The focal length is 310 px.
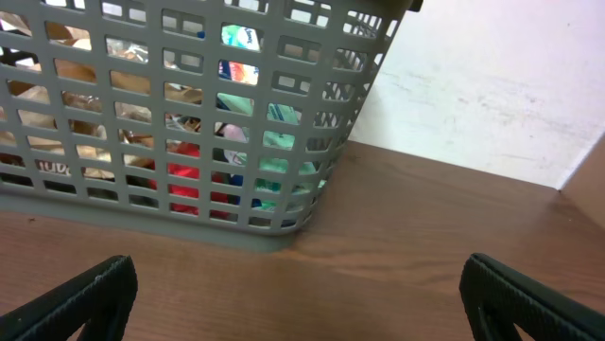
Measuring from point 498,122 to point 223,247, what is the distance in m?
0.57

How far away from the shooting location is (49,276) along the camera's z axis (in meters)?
0.25

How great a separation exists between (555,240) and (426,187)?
20.4 cm

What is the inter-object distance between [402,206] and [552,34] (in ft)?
1.29

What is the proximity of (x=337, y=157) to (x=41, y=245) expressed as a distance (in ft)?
0.92

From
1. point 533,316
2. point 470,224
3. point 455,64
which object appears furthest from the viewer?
point 455,64

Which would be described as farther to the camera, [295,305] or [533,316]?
[295,305]

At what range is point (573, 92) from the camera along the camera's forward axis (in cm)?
55.3

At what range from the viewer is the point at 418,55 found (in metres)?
0.54

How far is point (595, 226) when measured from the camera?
1.770 ft

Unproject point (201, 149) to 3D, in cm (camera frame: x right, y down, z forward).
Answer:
(-7.6, -1.5, 23.9)

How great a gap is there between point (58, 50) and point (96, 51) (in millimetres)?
25

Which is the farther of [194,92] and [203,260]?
[203,260]

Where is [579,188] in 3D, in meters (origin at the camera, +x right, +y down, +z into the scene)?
(0.561, 0.040, 0.608)

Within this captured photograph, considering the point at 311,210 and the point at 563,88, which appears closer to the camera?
the point at 311,210

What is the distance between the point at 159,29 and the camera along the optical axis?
0.19 meters

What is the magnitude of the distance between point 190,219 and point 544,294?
0.902 feet

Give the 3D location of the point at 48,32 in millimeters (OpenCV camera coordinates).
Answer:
(-159, -86, 193)

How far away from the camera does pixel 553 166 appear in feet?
2.06

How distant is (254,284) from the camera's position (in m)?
0.29

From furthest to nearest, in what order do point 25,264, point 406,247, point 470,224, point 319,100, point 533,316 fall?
point 470,224, point 406,247, point 25,264, point 319,100, point 533,316

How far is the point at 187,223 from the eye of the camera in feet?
0.99

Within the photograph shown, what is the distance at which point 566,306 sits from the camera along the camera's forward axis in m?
0.06
